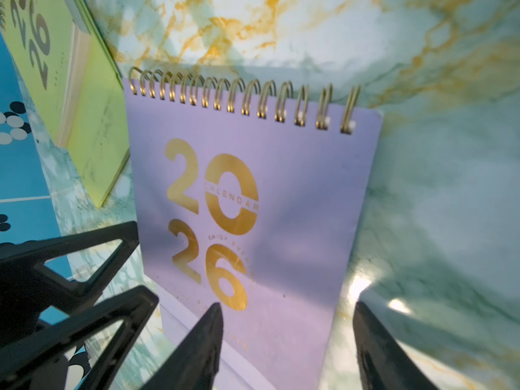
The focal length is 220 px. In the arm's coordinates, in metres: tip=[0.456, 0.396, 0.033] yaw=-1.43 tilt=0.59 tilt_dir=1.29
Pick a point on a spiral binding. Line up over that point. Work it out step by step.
Spiral binding: pixel (219, 84)
Spot straight below the gripper: (291, 304)
Error right in the picture ≈ -0.036 m
Error up in the picture ≈ 0.092 m
Picture right, in the arm's axes = (cos(yaw), sin(yaw)) = (cos(-1.43), sin(-1.43)) = (0.140, -0.990)
Picture up, in the arm's axes = (-sin(yaw), cos(yaw)) = (0.990, 0.140)
Move = error right × picture right + error up × picture up = -0.036 × (0.140, -0.990) + 0.092 × (0.990, 0.140) = (0.086, 0.049) m
Target = tip + move = (0.456, 0.396) + (0.086, 0.049) = (0.542, 0.445) m
Length of the move = √(0.086² + 0.049²) = 0.099 m
Lined up already (within 0.02 m)? 0.099 ≥ 0.02, so no
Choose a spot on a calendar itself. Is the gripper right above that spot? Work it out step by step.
Calendar itself: pixel (251, 161)
Spot straight below the gripper: (291, 304)
Error right in the picture ≈ -0.019 m
Error up in the picture ≈ 0.061 m
Picture right, in the arm's axes = (cos(yaw), sin(yaw)) = (cos(-1.43), sin(-1.43)) = (0.140, -0.990)
Picture up, in the arm's axes = (-sin(yaw), cos(yaw)) = (0.990, 0.140)
Move = error right × picture right + error up × picture up = -0.019 × (0.140, -0.990) + 0.061 × (0.990, 0.140) = (0.058, 0.027) m
Target = tip + move = (0.456, 0.396) + (0.058, 0.027) = (0.514, 0.423) m
Length of the move = √(0.058² + 0.027²) = 0.064 m
Lined up (within 0.02 m)? 0.064 ≥ 0.02, so no
